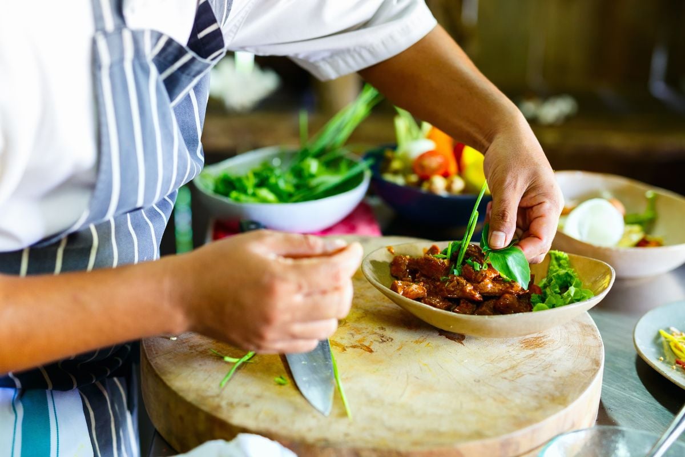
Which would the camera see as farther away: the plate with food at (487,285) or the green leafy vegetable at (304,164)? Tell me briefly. The green leafy vegetable.
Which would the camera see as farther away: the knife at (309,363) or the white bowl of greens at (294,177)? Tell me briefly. The white bowl of greens.
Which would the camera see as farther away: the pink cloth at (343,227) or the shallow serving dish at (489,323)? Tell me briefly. The pink cloth.
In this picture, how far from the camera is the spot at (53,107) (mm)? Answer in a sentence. That's 836 millimeters.
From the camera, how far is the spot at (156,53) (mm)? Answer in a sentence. The spot at (156,53) sits about 894 millimeters away.
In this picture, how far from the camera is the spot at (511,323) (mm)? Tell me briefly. 926 millimeters or so.
